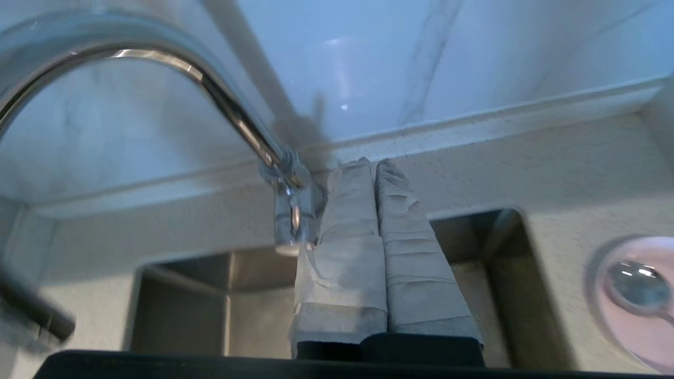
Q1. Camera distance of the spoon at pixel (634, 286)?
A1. 32.0 centimetres from the camera.

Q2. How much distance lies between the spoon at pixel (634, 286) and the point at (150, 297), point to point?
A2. Around 58.0 centimetres.

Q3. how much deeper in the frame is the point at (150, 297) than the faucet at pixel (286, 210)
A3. The point at (150, 297) sits 11.2 centimetres further back.

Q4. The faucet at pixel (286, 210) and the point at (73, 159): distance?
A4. My estimate is 28.4 centimetres.

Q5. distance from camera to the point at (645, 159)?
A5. It's 38.1 centimetres away.

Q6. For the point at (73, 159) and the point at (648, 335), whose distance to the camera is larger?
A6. Farther: the point at (73, 159)

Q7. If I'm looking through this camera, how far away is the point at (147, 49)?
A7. I'd estimate 19.1 centimetres.

